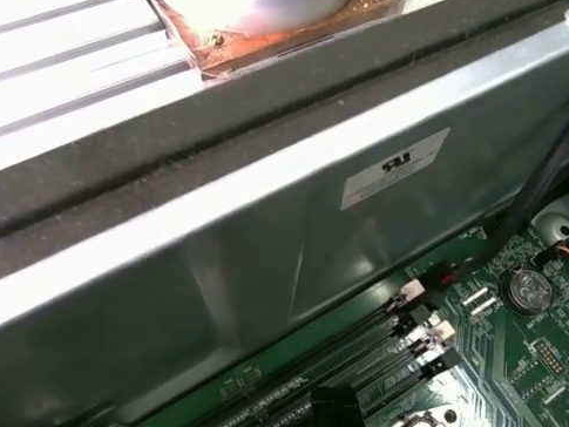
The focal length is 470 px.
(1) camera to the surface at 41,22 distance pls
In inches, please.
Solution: ~12.1 inches
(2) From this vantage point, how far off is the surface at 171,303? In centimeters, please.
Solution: ~11.2 centimeters
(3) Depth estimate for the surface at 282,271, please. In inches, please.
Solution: ~5.3 inches
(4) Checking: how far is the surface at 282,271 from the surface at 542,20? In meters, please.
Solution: ~0.089 meters
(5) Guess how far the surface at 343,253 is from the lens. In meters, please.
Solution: ~0.152 meters
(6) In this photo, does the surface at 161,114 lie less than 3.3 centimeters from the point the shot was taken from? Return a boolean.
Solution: False
